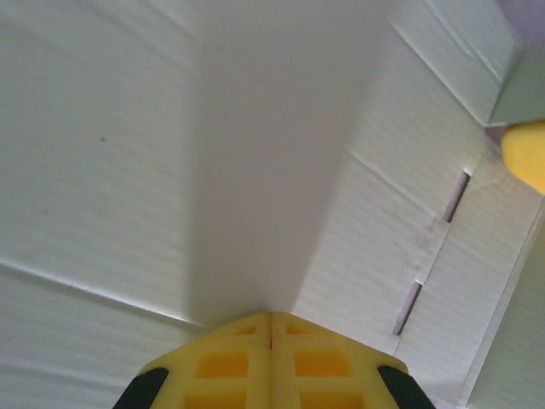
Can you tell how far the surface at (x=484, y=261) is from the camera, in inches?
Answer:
5.3 inches, roughly.
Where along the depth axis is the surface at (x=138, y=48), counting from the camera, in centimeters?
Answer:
It's about 7.0 centimeters away.
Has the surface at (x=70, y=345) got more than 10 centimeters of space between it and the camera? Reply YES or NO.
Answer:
NO
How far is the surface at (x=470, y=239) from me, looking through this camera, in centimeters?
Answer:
It's roughly 12.9 centimeters from the lens.
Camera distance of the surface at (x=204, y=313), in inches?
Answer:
The camera is 3.3 inches from the surface at (x=204, y=313).
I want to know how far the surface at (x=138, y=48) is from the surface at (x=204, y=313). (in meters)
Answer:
Somewhere around 0.063 meters.
